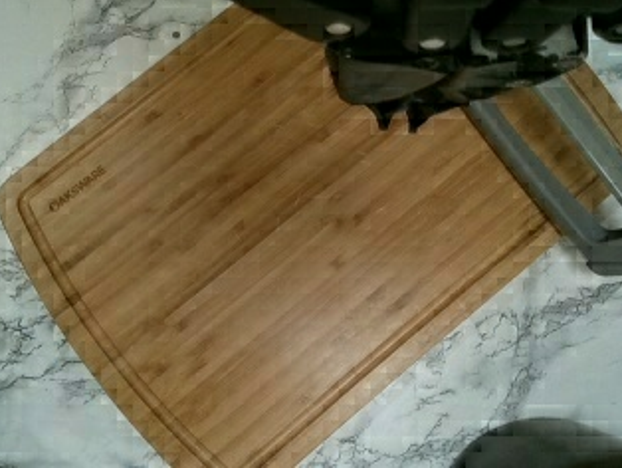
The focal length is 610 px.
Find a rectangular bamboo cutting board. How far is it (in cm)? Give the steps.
Location: (280, 250)
Opposite edges: (145, 74), (387, 383)
Apparent size = sqrt((387 - 145)**2 + (383 - 74)**2) = 392 px
Physical size ~ 28.8 cm
Distance from the camera = focal length * physical size / apparent size = 610 * 28.8 / 392 = 44.8 cm
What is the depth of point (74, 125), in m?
0.46
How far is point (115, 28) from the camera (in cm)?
46.9
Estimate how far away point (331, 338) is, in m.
0.43
